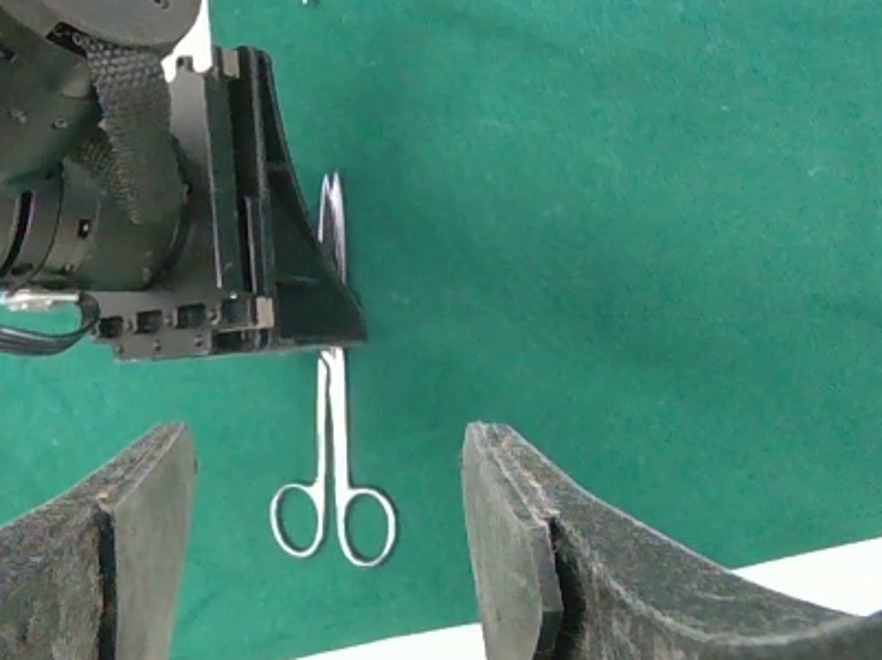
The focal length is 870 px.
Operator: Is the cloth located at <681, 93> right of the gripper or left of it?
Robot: right
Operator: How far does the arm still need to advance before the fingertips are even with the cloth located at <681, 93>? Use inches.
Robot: about 6.3 in
